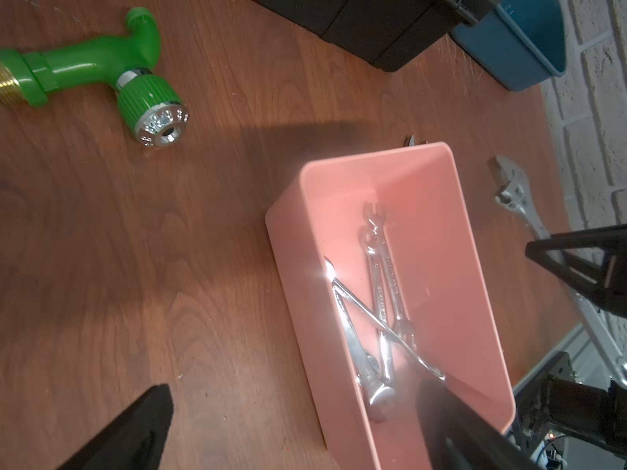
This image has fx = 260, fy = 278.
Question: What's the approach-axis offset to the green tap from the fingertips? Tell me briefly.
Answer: About 13.2 centimetres along the axis.

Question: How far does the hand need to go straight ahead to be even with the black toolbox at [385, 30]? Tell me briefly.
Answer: 25.9 centimetres in the pointing direction.

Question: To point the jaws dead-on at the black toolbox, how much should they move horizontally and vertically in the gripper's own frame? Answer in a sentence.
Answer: Go 8.6 centimetres right and 14.3 centimetres up.

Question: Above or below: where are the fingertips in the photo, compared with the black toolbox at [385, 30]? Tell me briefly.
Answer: The fingertips appear below the black toolbox at [385, 30] in the photo.

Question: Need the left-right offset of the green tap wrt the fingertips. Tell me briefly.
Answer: 11.5 centimetres left, more or less.

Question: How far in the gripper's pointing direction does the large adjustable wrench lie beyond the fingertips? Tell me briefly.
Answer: 21.6 centimetres forward.

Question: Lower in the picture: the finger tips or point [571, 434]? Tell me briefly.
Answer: Point [571, 434] is lower in the picture.

